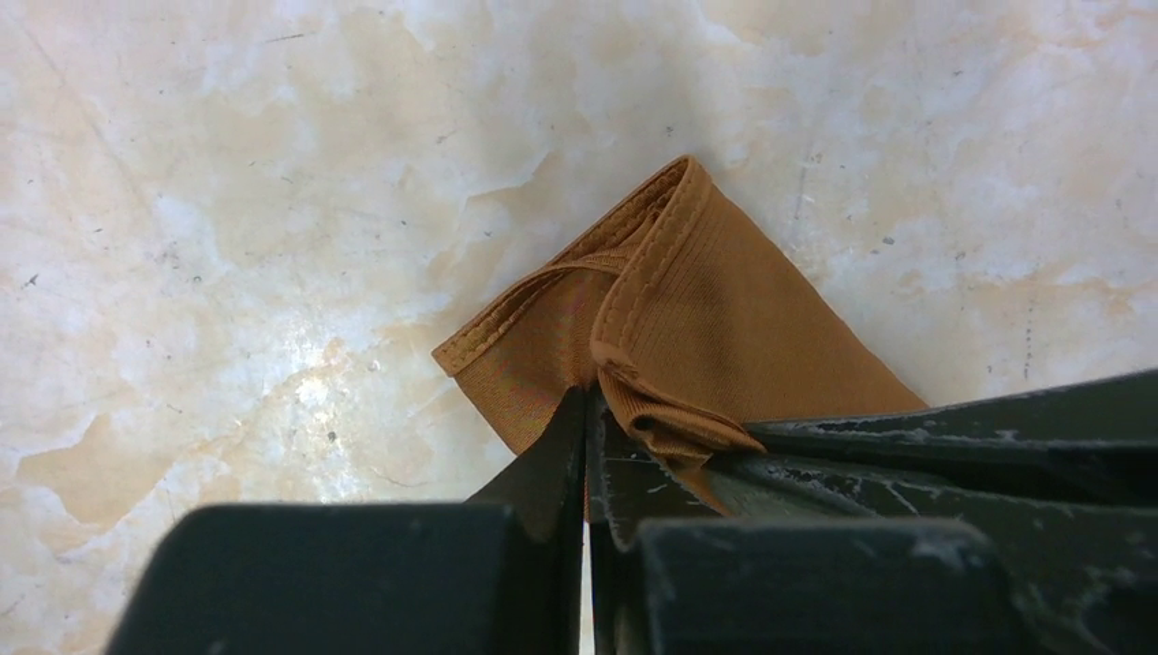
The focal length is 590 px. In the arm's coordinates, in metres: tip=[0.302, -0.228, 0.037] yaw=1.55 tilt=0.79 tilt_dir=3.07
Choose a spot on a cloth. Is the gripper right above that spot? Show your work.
Cloth: pixel (669, 313)
Going straight down, the gripper lands at: (584, 388)
Offset right in the picture ~ 0.017 m
Offset up in the picture ~ 0.023 m
Picture right, in the arm's axes = (cos(yaw), sin(yaw)) = (cos(1.55), sin(1.55)) = (0.021, 1.000)
Picture up, in the arm's axes = (-sin(yaw), cos(yaw)) = (-1.000, 0.021)
Move = offset right * picture right + offset up * picture up = 0.017 * (0.021, 1.000) + 0.023 * (-1.000, 0.021) = (-0.023, 0.017) m
Goal = tip + move = (0.302, -0.228) + (-0.023, 0.017) = (0.279, -0.211) m
Distance to move = sqrt((-0.023)**2 + 0.017**2) = 0.029 m
Lined up (within 0.02 m)? 0.029 >= 0.02, so no
